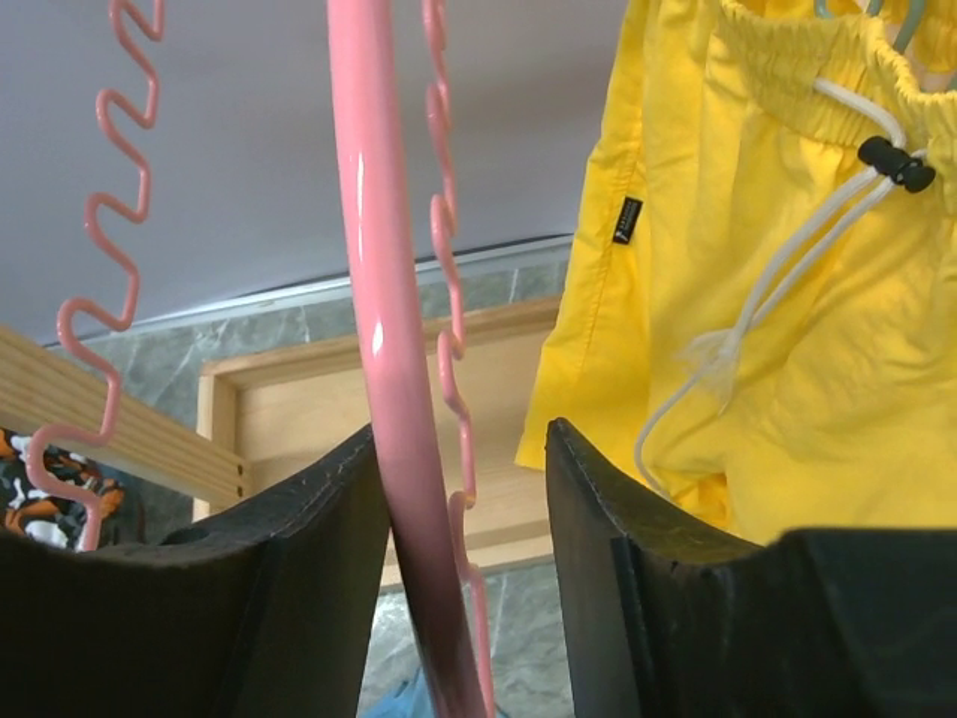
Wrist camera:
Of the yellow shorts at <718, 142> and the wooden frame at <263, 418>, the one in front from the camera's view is the yellow shorts.
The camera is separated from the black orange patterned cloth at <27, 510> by 46.2 cm.
